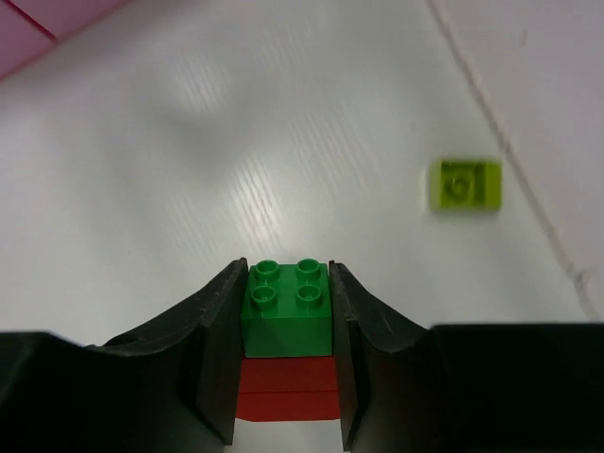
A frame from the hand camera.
Q: Compute the depth of the surface at <484, 147> in camera coordinates.
A: Around 25.4 cm
Q: From the surface at <311, 290>, how far is the surface at <435, 192>?
A: Around 14.7 cm
Q: How far away does the surface at <308, 137> sit from the point where this was shot?
A: Around 25.8 cm
Q: How far does the camera sit from the surface at <15, 389>?
A: Around 3.4 cm
Q: Give the depth of the surface at <311, 290> relative to the camera.
A: Around 12.9 cm
Q: In this picture, how far from the camera is the surface at <394, 318>?
A: Around 8.9 cm
